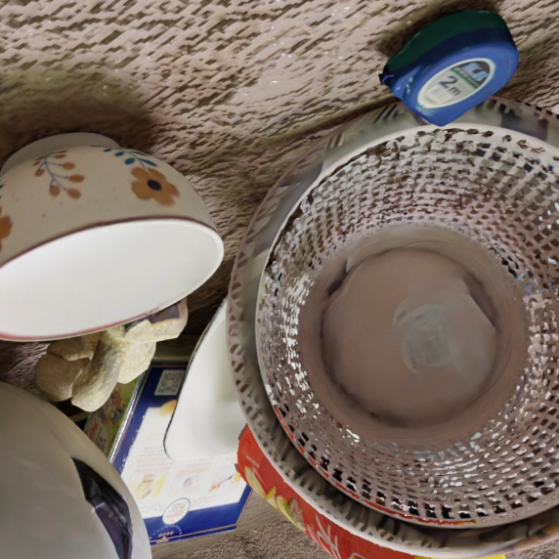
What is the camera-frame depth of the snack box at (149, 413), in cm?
72.2
